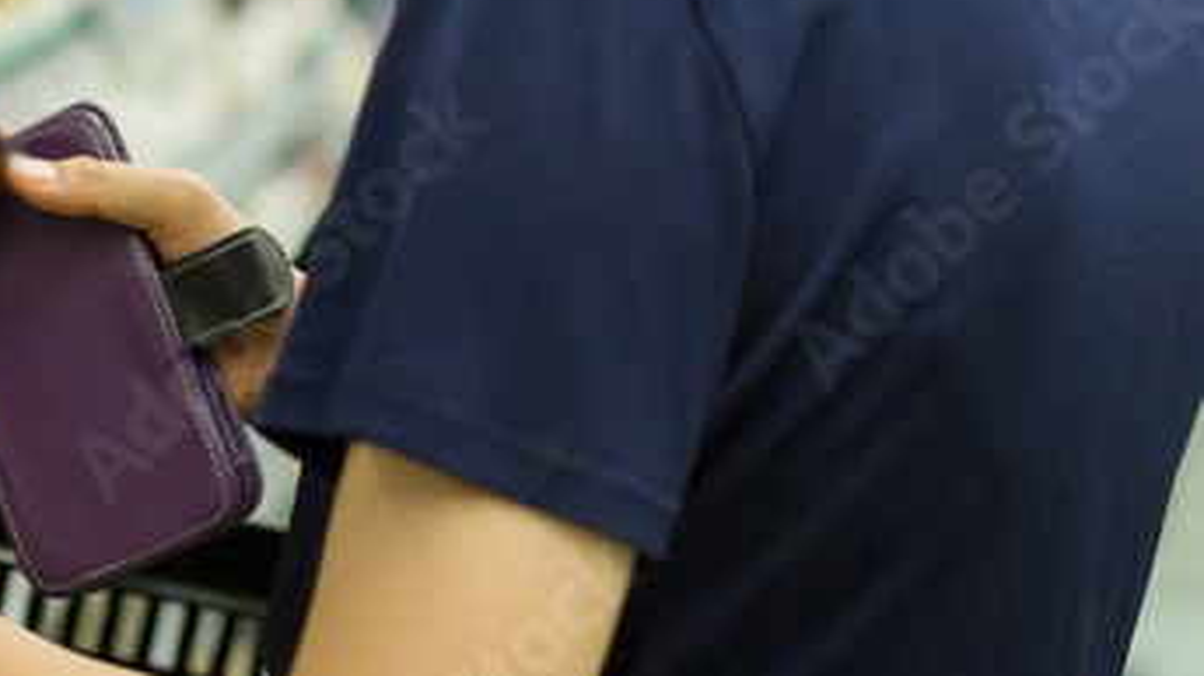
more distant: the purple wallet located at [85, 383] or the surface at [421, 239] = the purple wallet located at [85, 383]
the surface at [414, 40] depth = 73.9 cm
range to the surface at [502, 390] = 71.2 cm
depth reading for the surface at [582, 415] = 71.0 cm
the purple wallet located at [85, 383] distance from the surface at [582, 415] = 26.4 cm
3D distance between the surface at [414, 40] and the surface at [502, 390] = 9.5 cm
